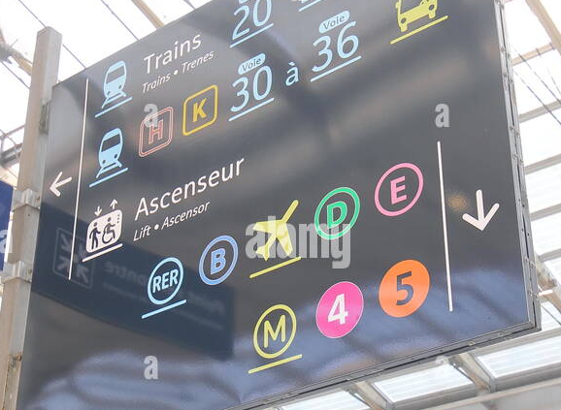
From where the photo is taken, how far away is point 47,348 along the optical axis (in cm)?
709

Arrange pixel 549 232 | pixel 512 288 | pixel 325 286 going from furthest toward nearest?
pixel 549 232
pixel 325 286
pixel 512 288

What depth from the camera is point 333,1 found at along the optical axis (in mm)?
6438

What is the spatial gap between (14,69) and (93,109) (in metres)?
13.4

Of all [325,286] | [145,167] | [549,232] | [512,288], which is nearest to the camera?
[512,288]

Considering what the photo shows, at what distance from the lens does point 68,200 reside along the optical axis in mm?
7618

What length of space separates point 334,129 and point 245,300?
1117 mm

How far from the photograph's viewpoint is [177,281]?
6299 mm

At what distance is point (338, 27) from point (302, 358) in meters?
2.12

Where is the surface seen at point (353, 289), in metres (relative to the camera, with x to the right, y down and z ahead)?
(0.38, 0.44, 5.32)

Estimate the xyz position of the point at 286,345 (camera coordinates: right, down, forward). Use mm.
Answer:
(34, 755, 5437)

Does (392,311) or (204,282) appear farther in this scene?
(204,282)

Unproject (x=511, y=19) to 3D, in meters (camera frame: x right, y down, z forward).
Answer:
(3.90, -3.12, 17.51)

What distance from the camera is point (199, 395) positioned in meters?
5.75

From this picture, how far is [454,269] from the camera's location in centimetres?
490

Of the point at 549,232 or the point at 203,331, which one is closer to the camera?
the point at 203,331

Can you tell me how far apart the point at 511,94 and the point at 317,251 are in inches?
52.3

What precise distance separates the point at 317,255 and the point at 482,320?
4.13ft

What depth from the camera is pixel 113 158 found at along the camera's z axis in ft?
24.4

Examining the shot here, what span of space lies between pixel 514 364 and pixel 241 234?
1895cm

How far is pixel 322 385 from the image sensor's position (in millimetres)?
5162

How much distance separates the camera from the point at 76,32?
19518mm

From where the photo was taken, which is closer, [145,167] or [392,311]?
[392,311]
